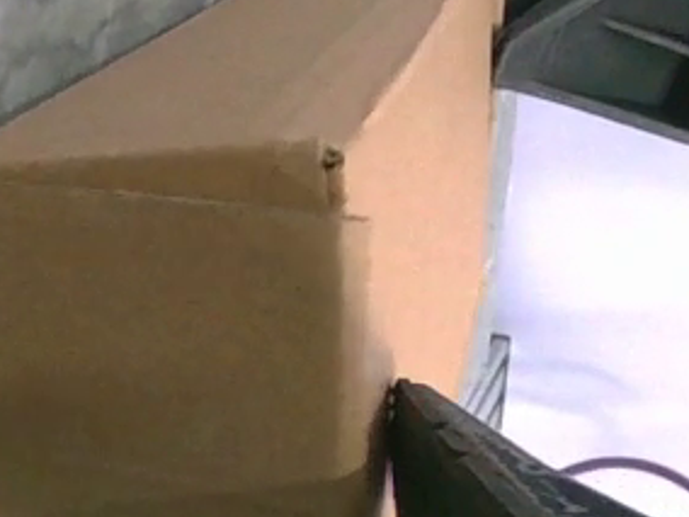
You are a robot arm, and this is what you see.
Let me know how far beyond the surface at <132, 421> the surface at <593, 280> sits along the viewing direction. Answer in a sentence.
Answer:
The surface at <593, 280> is farther by 604 millimetres.
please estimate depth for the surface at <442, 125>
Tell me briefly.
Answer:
Approximately 186 millimetres.
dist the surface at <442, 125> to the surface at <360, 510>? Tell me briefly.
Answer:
~80 millimetres
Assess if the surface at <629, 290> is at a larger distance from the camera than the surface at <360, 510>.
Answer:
yes
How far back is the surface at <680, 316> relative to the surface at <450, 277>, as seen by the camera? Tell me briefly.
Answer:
About 509 millimetres further away.
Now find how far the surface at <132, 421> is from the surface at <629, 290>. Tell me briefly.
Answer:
Straight line: 634 millimetres.
